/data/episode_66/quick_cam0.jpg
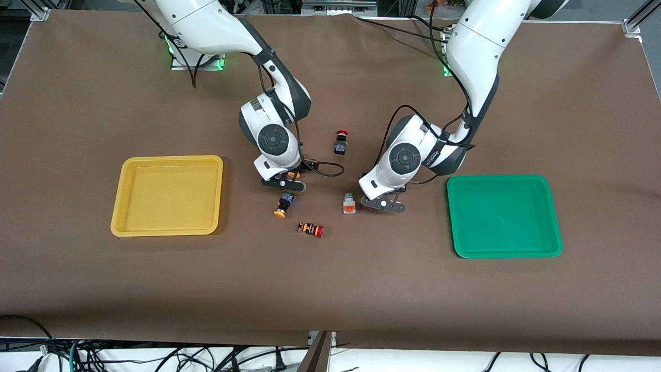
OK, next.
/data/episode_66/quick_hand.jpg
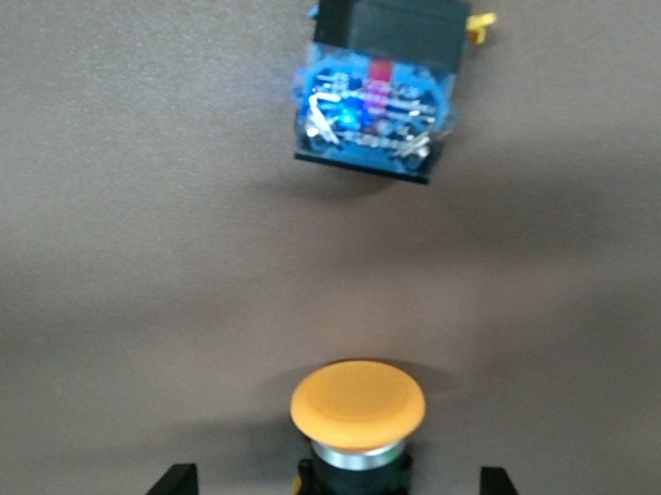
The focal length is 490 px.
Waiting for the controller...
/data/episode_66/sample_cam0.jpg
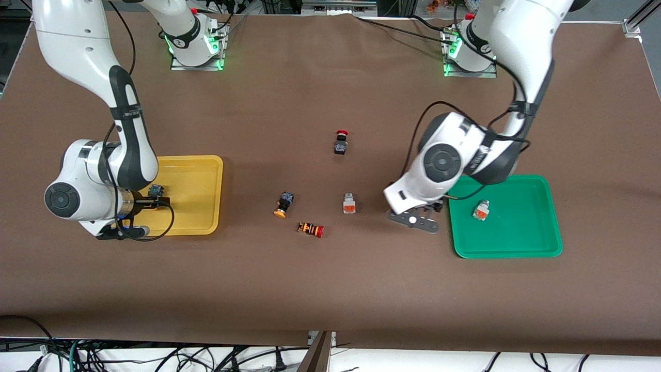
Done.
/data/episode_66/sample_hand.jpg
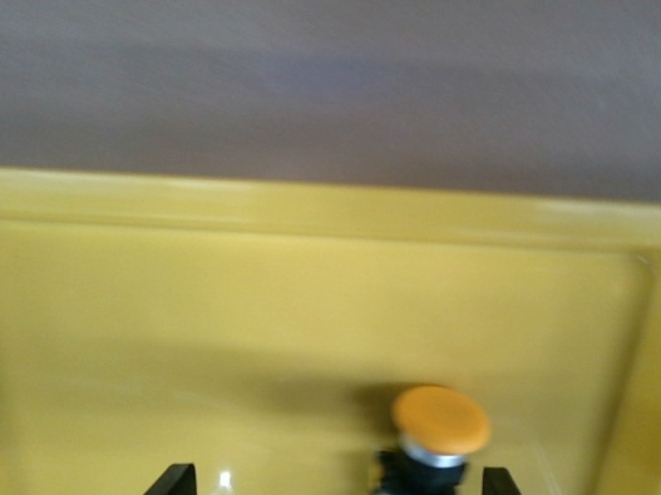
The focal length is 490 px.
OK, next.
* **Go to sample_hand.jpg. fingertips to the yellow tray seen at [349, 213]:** right: 0.00 m; up: 0.09 m; forward: 0.01 m
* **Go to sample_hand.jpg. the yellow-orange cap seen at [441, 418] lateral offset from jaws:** right: 0.04 m
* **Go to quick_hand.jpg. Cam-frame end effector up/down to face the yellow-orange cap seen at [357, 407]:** up
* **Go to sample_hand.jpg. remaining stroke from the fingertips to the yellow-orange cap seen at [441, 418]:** 0.04 m
